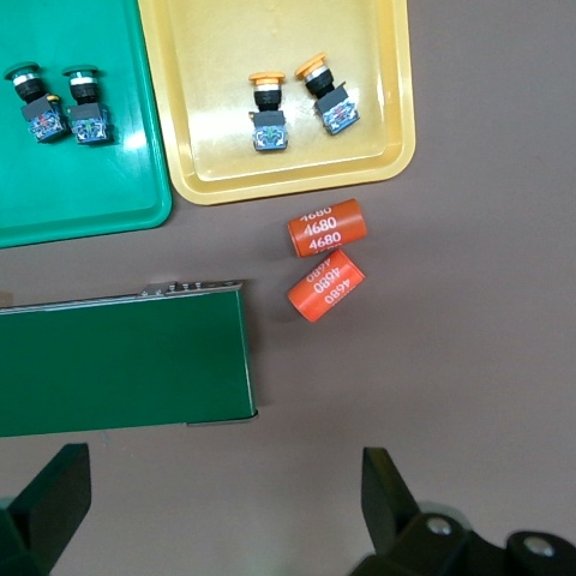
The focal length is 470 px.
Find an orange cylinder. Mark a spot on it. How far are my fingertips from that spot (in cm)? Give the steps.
Where the fingertips would meet: at (230, 459), depth ≈ 16.4 cm
Orange cylinder: at (336, 276), depth ≈ 52.0 cm
Ahead = object depth − fingertip depth = 52.0 − 16.4 = 35.6 cm
Right of the fingertips ≈ 9.5 cm
Down from the fingertips ≈ -7.5 cm
Total distance = √(ahead² + right² + down²) = √(35.6² + 9.5² + (-7.5)²) = 37.6 cm
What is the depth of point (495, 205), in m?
0.53
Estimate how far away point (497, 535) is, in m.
0.64
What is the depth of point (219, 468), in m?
0.63
